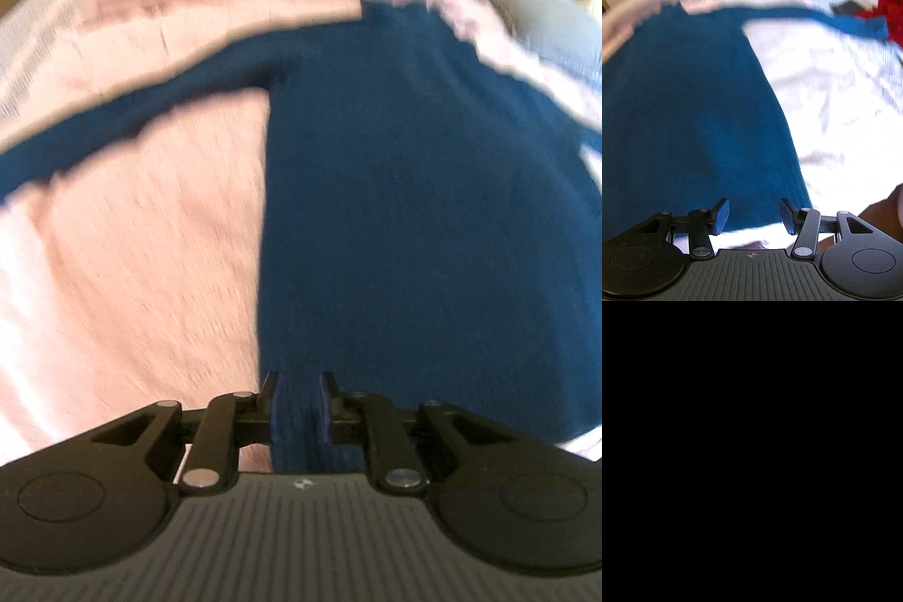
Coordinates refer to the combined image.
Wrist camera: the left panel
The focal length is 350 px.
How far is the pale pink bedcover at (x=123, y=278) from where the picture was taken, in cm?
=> 23.2cm.
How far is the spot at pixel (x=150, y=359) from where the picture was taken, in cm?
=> 21.1cm.
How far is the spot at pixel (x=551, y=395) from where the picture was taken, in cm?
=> 22.0cm.
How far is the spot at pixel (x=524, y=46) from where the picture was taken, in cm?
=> 45.1cm.
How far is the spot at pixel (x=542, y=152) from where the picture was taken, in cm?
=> 33.2cm.
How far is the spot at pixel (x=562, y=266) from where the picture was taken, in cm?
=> 26.8cm.
